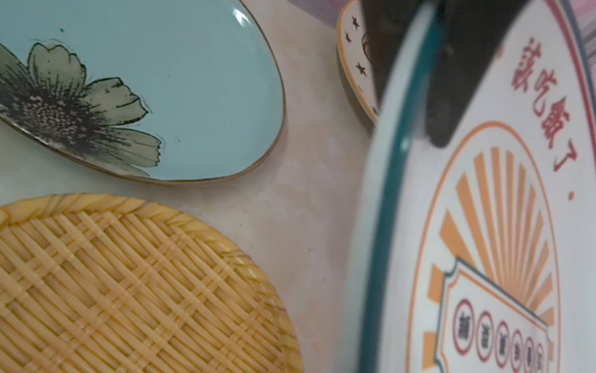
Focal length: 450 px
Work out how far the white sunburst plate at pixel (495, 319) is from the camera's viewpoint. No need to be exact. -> 0.11m
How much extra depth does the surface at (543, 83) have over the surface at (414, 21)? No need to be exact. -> 0.07m
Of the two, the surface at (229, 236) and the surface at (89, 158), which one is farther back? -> the surface at (229, 236)
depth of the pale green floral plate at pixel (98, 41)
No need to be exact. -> 0.31m
